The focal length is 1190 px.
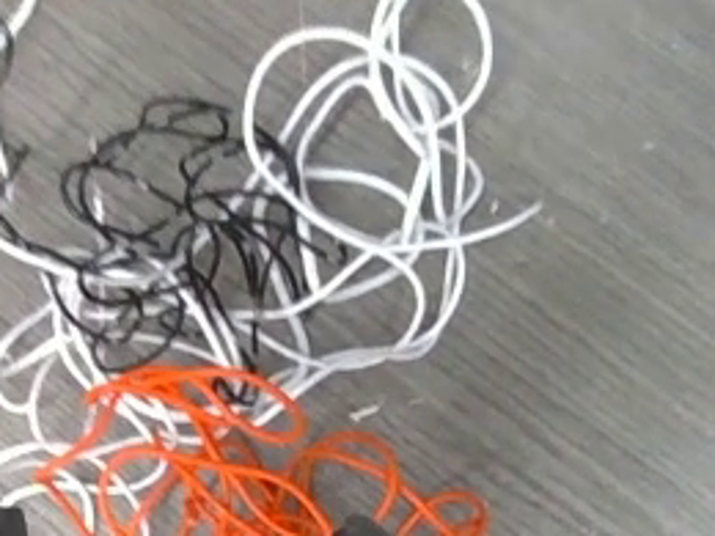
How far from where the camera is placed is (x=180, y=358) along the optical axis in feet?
0.949

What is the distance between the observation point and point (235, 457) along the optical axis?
0.290 metres

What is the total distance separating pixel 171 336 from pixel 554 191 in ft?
0.315

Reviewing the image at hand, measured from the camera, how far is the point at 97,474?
0.296 metres

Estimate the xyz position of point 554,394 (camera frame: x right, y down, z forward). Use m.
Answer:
(0.045, 0.030, 0.287)

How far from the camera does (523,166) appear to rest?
11.48 inches

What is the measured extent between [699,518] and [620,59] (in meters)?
0.107

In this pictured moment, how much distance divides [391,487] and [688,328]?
0.077 meters

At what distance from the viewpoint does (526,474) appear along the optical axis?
0.286m

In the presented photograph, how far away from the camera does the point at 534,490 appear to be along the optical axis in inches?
11.24

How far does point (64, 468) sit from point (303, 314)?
0.242 ft

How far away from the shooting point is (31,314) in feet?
0.990

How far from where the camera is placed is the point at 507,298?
0.950ft

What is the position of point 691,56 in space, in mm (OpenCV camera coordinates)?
(74, -47, 289)

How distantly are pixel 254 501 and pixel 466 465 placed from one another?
52 mm

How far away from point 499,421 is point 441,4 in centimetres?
10.1

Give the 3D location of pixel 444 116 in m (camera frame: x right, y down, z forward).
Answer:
(0.019, -0.035, 0.295)

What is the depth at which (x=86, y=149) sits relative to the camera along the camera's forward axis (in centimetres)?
30.4
